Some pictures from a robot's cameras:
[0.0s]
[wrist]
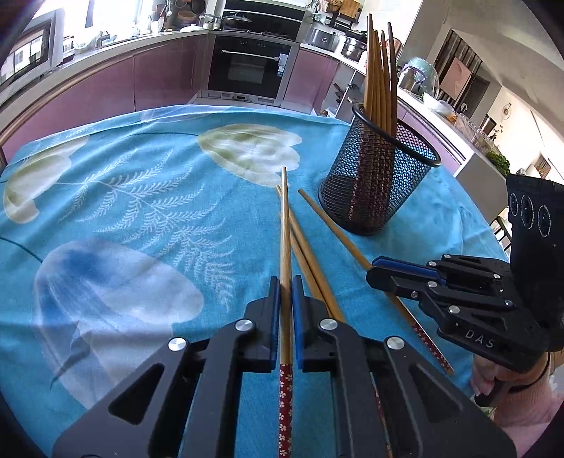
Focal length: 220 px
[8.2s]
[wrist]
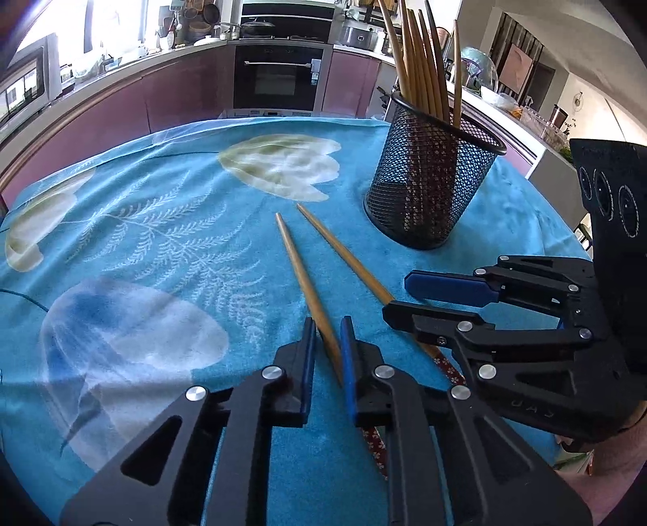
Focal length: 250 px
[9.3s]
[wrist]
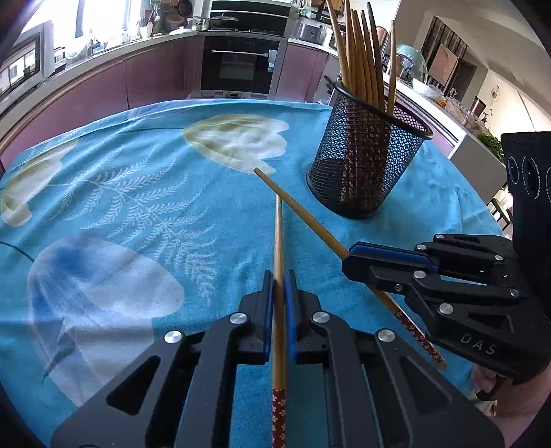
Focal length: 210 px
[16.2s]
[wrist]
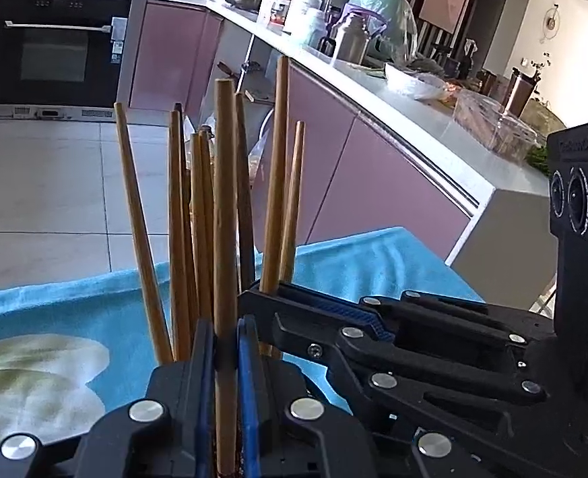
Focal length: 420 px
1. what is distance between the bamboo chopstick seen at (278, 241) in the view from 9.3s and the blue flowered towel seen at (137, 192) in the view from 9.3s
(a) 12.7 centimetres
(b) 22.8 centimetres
a
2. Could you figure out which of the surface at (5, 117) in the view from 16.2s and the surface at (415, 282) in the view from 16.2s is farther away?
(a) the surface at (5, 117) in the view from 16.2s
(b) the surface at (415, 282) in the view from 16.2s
a
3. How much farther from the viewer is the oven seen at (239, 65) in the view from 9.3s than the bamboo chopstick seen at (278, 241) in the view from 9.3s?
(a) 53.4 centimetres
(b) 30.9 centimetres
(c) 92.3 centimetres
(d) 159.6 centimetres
d
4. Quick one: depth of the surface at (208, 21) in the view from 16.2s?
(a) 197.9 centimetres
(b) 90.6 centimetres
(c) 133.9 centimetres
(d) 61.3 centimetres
a
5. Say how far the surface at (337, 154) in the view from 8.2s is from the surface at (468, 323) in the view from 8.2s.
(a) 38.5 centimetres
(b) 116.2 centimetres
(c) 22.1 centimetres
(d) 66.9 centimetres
c
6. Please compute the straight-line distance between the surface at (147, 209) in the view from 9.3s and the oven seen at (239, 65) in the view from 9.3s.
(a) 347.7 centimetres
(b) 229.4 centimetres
b
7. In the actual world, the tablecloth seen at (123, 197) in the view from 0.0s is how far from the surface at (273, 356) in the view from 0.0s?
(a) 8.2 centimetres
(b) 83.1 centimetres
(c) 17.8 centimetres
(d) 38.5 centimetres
c
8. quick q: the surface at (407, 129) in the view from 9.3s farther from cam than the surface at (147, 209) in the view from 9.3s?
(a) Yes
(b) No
b
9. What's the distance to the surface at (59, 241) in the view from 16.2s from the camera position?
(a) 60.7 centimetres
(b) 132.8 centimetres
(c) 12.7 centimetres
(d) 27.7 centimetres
b
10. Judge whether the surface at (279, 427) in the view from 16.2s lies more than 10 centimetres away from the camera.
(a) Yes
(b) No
b
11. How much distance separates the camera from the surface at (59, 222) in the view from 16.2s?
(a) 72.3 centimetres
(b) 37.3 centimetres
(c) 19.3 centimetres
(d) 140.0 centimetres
d
